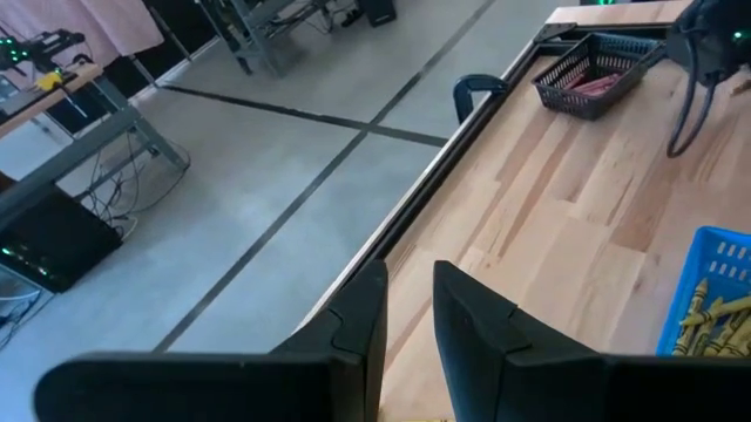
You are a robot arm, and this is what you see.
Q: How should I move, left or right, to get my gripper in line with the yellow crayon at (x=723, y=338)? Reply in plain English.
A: To grasp the yellow crayon at (x=723, y=338), the jaws have to slide right.
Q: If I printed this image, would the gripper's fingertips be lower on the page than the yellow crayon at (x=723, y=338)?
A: No.
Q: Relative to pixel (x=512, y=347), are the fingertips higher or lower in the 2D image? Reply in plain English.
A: In the 2D image, the fingertips appear higher than pixel (x=512, y=347).
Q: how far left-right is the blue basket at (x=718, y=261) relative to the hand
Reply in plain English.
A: The lateral move that lines the hand up with the blue basket at (x=718, y=261) is 31.2 cm to the right.
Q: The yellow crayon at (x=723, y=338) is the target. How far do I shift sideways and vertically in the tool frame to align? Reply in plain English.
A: The sideways and vertical offset from the gripper's axis to the yellow crayon at (x=723, y=338) is 29.1 cm to the right and 15.8 cm down.
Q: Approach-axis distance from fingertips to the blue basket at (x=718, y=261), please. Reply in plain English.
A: Along the tool axis, the blue basket at (x=718, y=261) sits beyond the tool tip by 22.4 cm.
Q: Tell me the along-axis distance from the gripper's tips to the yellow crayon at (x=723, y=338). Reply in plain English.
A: Counting only the direction the gripper points, the yellow crayon at (x=723, y=338) is ahead of the jaw tips by 17.6 cm.
